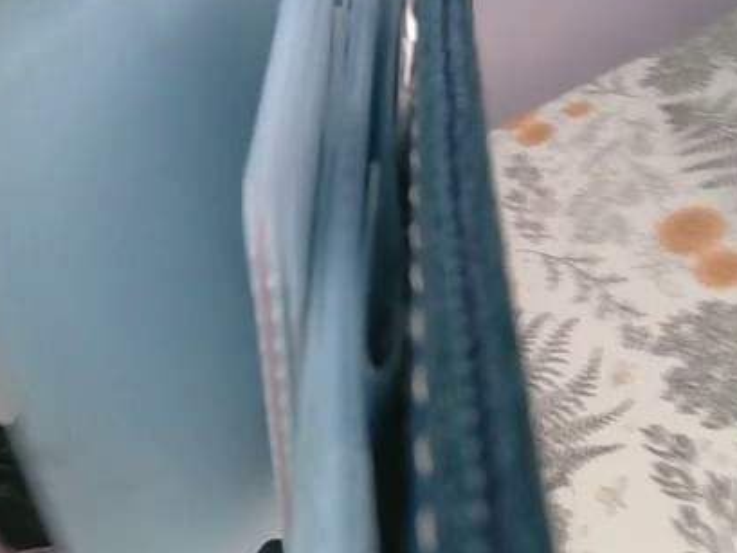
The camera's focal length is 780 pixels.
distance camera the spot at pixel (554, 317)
0.488 meters
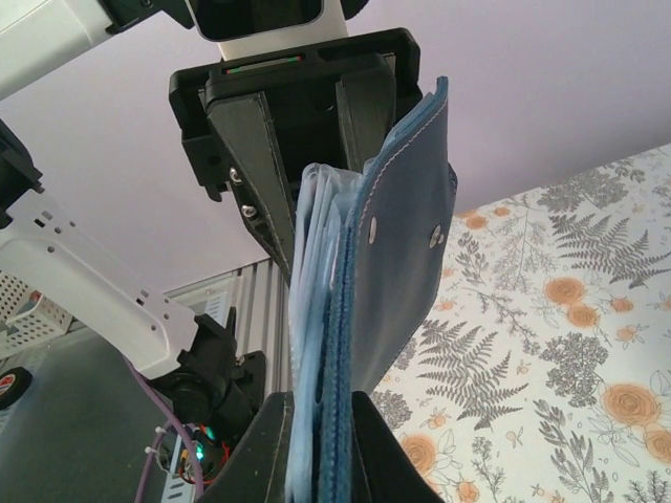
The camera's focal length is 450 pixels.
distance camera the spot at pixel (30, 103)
0.595 meters
